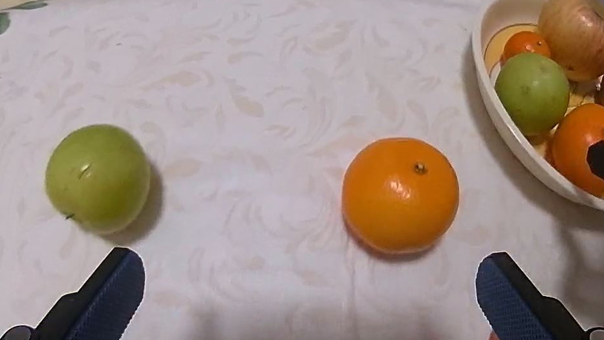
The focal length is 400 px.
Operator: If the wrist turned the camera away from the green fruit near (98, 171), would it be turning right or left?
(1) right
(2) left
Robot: (1) right
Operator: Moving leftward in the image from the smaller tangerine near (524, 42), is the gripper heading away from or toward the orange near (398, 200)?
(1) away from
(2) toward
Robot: (2) toward
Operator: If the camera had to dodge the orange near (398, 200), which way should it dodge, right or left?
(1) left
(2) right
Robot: (1) left
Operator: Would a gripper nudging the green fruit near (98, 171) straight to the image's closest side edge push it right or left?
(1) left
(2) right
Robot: (1) left
